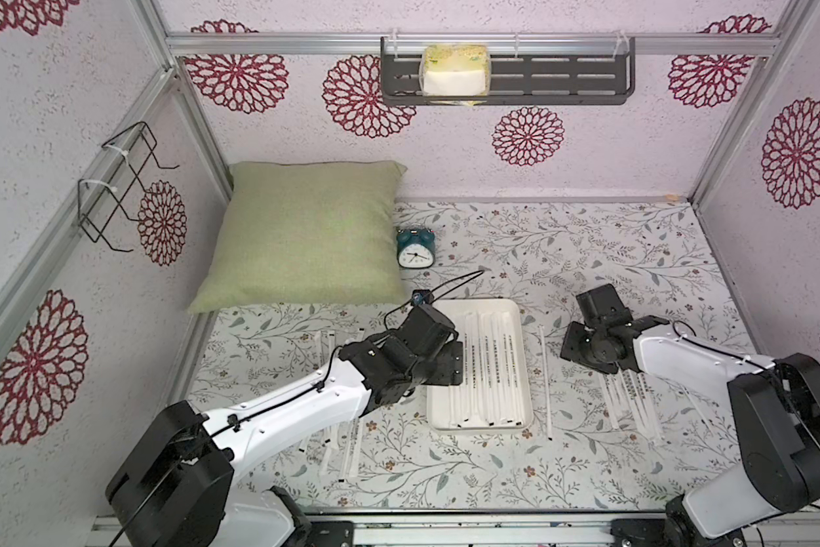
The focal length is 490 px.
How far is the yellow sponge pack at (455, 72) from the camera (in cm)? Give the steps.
True span ~ 11.4 cm
Edge pixels: (455, 41), (455, 103)
Span in pixels = 103 - 41 = 62 px
Distance = focal length * true span / span in pixels = 490 * 11.4 / 62 = 90.1 cm
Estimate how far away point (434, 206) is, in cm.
123.5
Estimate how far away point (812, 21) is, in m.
0.90
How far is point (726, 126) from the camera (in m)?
1.11
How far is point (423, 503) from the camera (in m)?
0.80
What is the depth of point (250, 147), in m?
1.15
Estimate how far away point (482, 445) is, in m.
0.86
